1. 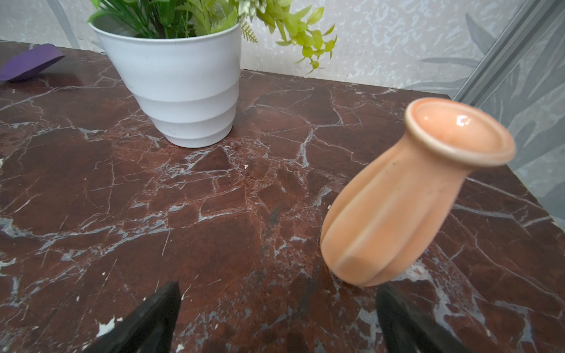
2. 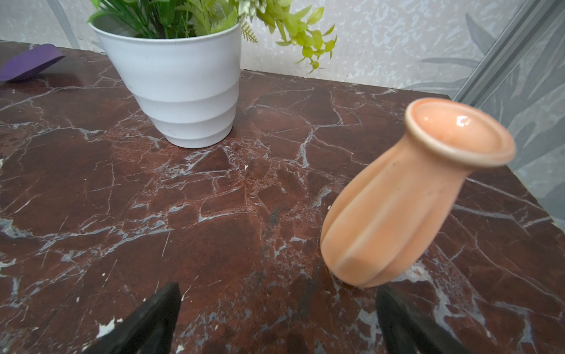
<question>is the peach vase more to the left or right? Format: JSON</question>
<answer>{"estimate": "right"}</answer>
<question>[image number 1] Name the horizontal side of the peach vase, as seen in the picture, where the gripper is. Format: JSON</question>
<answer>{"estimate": "left"}</answer>
